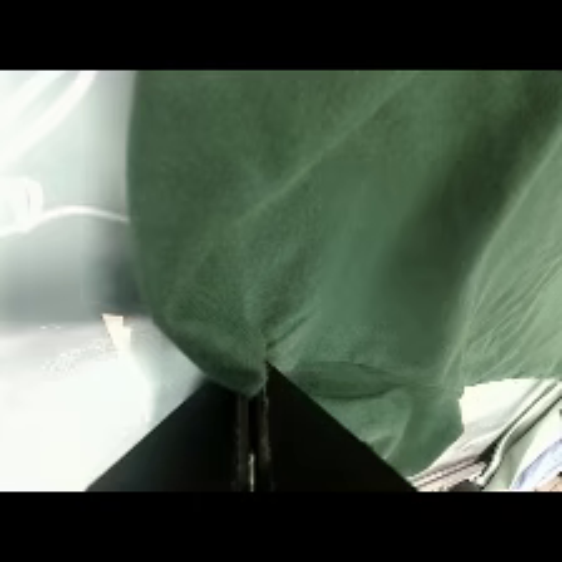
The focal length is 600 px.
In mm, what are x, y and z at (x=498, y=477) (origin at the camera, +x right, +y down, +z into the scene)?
(320, 254, 816)

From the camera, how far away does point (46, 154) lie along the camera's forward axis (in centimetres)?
10.8

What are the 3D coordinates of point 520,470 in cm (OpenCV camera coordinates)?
(34.7, 24.1, 80.8)

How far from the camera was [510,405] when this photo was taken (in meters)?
0.632

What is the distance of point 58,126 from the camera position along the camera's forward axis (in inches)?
4.15

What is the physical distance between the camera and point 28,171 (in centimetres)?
10.8

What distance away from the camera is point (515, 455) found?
0.792 meters

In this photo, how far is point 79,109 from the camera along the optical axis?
0.105m

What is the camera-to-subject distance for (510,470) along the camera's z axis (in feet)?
2.636

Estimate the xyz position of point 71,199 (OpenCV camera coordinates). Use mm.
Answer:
(-37, -18, 116)

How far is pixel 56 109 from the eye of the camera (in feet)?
0.339

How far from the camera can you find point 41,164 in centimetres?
10.8
